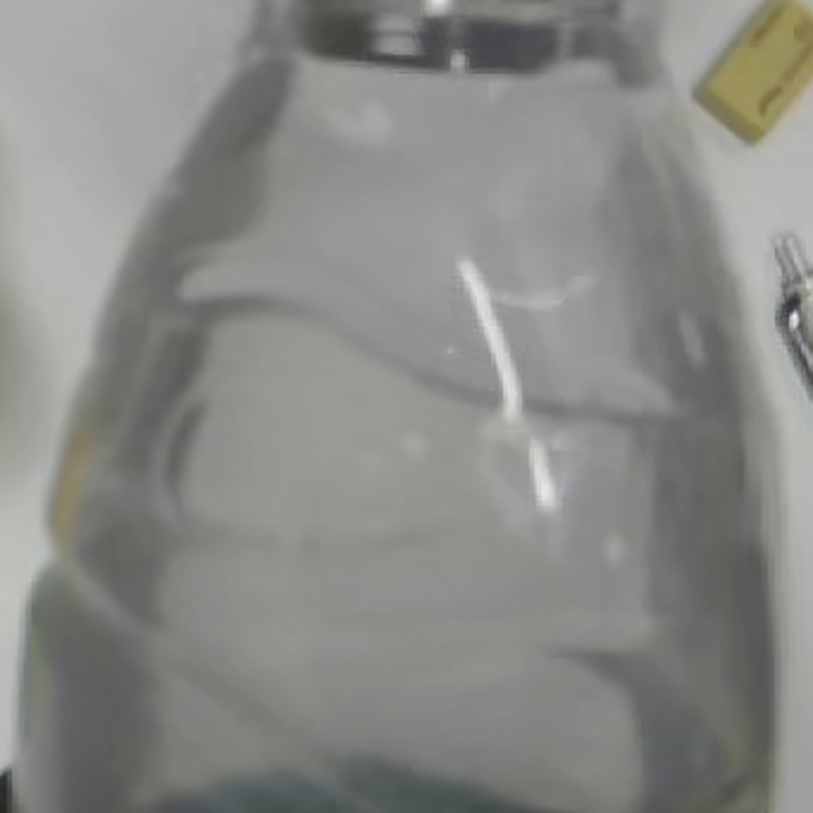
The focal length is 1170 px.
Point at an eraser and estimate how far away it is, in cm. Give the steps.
Pixel: (783, 48)
Edge pixels: (734, 40), (800, 92)
Apparent span = sqrt((800 - 734)**2 + (92 - 40)**2) = 84 px
Actual span ~ 2.2 cm
Depth = focal length * actual span / apparent span = 1170 * 2.2 / 84 = 30.6 cm
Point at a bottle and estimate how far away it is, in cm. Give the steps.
Pixel: (380, 573)
Edge pixels: (56, 543), (766, 543)
Apparent span = 766 - 56 = 710 px
Actual span ~ 19.2 cm
Depth = focal length * actual span / apparent span = 1170 * 19.2 / 710 = 31.6 cm
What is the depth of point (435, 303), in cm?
32.2
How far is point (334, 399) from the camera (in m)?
0.317
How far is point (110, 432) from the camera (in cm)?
31.0
